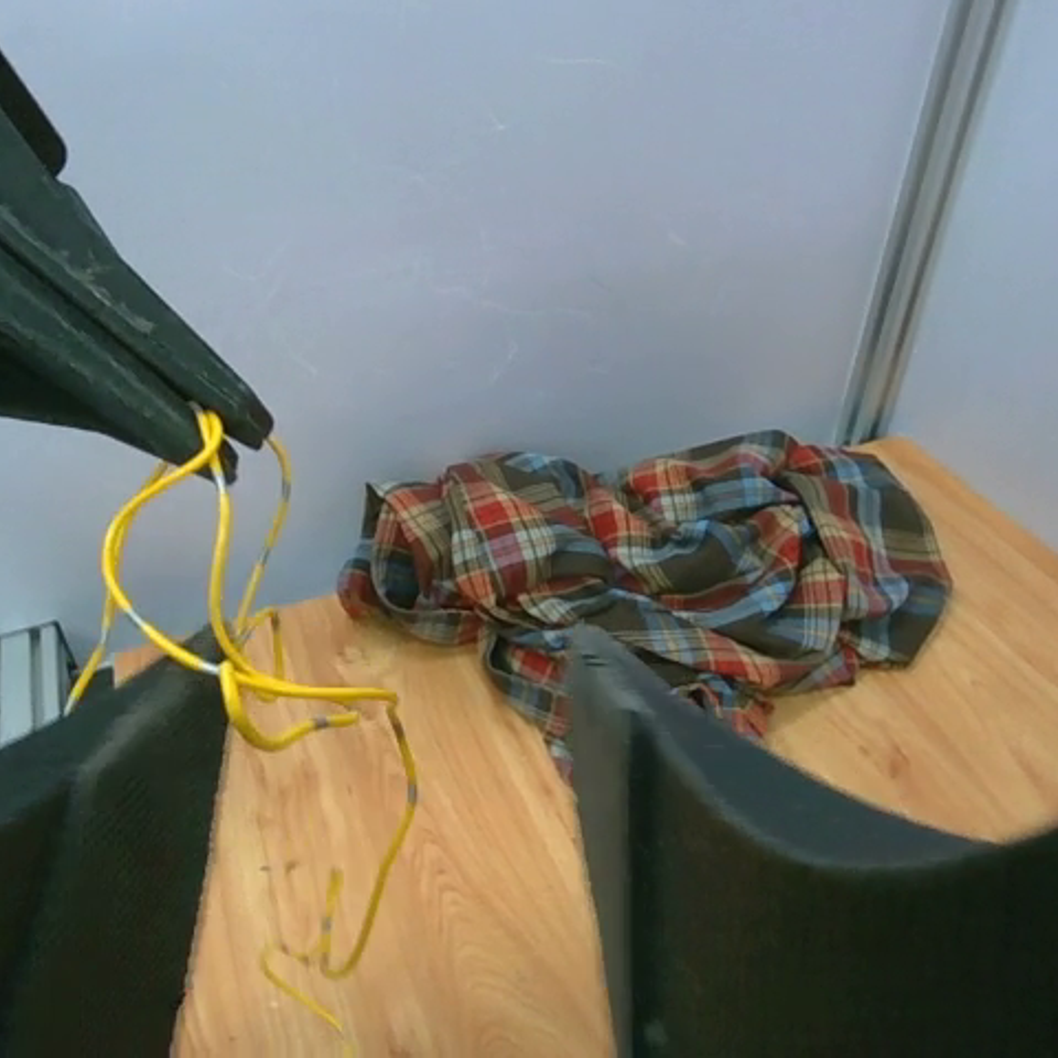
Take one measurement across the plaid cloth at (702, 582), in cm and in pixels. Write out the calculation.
Real size ≈ 38.9 cm
Edges: (417, 634), (936, 540)
Apparent size = √((936 − 417)² + (634 − 540)²) = 527 px
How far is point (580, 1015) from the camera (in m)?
0.49
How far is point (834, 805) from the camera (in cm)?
7.9
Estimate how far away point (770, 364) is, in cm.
81.0
